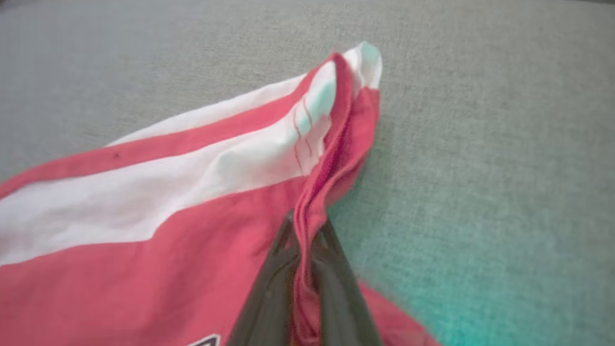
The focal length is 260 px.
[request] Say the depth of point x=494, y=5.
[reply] about 13.6 cm
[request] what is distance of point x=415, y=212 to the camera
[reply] about 9.5 cm
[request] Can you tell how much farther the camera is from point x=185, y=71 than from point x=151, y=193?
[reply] about 5.1 cm
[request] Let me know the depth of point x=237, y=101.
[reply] about 13.0 cm
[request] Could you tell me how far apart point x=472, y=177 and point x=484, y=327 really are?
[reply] about 5.1 cm
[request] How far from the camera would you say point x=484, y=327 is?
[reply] about 7.6 cm
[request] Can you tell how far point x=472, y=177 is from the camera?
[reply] about 9.6 cm
